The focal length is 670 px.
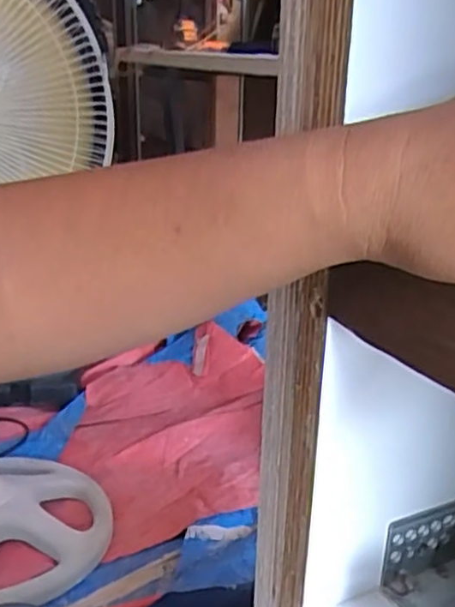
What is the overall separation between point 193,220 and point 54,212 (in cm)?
6.6

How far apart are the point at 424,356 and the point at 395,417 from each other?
10.0cm

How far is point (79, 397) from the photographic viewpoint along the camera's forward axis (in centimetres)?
150.0

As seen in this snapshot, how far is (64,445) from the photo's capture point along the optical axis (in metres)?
1.33

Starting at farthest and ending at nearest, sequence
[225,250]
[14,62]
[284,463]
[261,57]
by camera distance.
[261,57] > [14,62] > [284,463] > [225,250]

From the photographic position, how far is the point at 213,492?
1.21 m

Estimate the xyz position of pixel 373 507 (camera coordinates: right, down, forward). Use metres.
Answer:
(0.076, 0.108, 0.350)

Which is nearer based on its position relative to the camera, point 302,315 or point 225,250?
point 225,250

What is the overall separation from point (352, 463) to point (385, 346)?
0.321 ft

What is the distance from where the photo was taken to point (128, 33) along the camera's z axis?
2.32m

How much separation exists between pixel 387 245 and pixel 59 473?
1113mm

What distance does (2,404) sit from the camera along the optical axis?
4.972 ft

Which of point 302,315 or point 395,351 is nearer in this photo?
point 395,351

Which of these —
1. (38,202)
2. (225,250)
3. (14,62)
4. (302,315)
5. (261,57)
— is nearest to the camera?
(225,250)

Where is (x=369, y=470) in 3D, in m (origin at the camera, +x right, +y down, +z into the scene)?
(0.072, 0.086, 0.339)

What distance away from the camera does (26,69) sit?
2.695ft

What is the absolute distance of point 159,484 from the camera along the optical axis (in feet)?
4.08

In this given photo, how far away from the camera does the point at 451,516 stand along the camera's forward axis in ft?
1.24

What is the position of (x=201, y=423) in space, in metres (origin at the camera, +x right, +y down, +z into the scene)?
(-0.055, 0.257, 1.401)

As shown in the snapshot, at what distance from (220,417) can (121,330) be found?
3.845 feet

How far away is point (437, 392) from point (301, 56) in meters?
0.17

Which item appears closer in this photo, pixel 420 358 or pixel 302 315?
pixel 420 358

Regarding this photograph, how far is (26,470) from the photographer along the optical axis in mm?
1196
